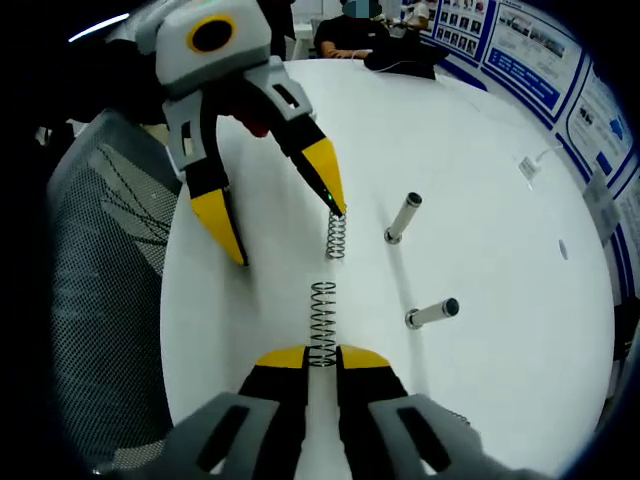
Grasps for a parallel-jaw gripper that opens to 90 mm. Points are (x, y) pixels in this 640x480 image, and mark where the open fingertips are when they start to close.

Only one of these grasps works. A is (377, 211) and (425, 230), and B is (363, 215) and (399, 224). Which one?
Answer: A

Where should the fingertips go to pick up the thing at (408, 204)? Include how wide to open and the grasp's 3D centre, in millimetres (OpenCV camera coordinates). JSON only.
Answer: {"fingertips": [[384, 216], [418, 225]], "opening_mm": 30, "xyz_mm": [63, -21, 162]}

